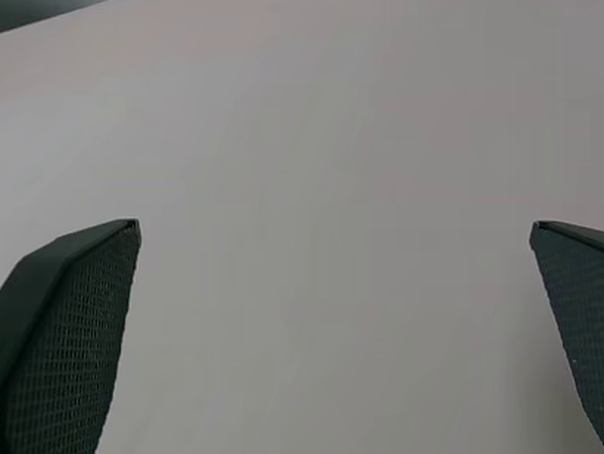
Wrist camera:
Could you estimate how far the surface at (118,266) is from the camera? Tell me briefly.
Close to 9.2 cm.

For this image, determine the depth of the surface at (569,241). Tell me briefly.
Depth: 9.4 cm.

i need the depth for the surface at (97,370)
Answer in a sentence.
The depth is 8.2 cm.

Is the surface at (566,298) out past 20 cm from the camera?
no

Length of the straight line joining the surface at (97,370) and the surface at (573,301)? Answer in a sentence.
The distance is about 7.2 cm.

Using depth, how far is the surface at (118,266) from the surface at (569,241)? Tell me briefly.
Roughly 7.1 cm.

